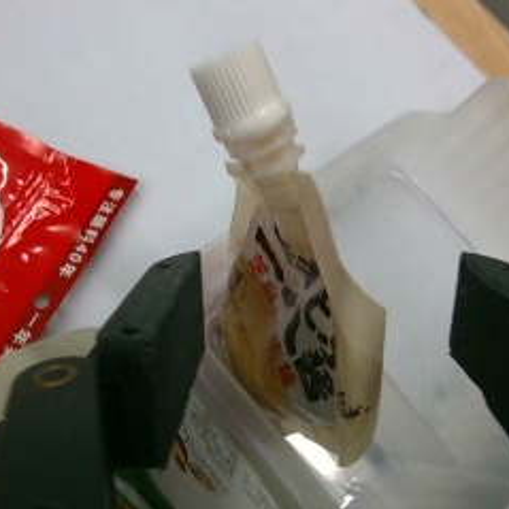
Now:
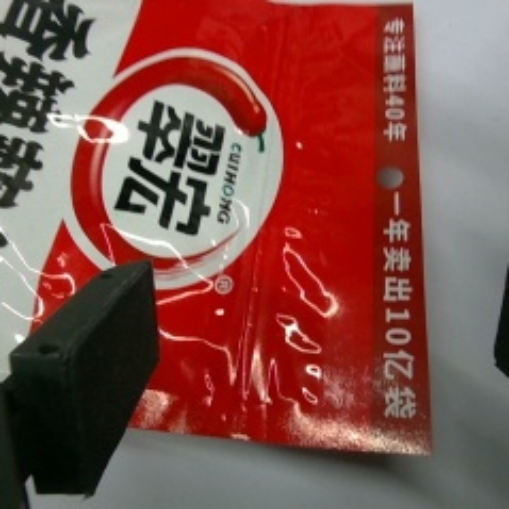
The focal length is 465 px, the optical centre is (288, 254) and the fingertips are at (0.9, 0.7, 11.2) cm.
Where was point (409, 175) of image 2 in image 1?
[53, 303]
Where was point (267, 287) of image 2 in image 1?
out of view
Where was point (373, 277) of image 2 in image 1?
out of view
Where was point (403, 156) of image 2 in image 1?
[59, 289]
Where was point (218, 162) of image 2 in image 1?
out of view
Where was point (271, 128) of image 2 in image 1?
out of view
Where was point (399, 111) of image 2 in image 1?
[79, 257]
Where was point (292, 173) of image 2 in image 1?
out of view
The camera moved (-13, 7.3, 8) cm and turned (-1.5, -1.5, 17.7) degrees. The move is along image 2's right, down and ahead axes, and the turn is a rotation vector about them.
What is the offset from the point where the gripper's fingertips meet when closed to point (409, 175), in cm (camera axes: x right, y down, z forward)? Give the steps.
Match in image 1: (53, 303)
Lens distortion: small
Without the rotation = (53, 303) rotated by (1.5, 1.5, -17.7) degrees = (92, 356)
Parallax in x = 92 − 409 = -317 px
Pixels from centre = 92 − 288 = -196 px
Depth = (focal length × move right − pixels from centre × move ahead) / parallax = (465 × (-13) − (-196) × 8) / (-317) = (-6045 − (-1568)) / (-317) = -4477 / (-317) = 14.1 cm
Right of the camera = (x − centre x) × depth / focal length = (409 − 288) × 14.1 / 465 = 3.7 cm
Down from the camera = (y − centre y) × depth / focal length = (175 − 254) × 14.1 / 465 = -2.4 cm
Offset = (right, down, depth) − fingertips = (3.7, -2.4, 14.1) − (0.9, 0.7, 11.2) = (2.8, -3.1, 2.9) cm
Between the fingers? no
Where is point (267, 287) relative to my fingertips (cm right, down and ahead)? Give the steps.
Match in image 1: out of view, so can't triangulate
Depth ≈ 12.7 cm
Right of the camera = (x − centre x) × depth / focal length = (267 − 288) × 12.7 / 465 = -0.6 cm
Down from the camera = (y − centre y) × depth / focal length = (287 − 254) × 12.7 / 465 = 0.9 cm
Offset = (right, down, depth) − fingertips = (-0.6, 0.9, 12.7) − (0.9, 0.7, 11.2) = (-1.5, 0.2, 1.5) cm
Between the fingers? maybe
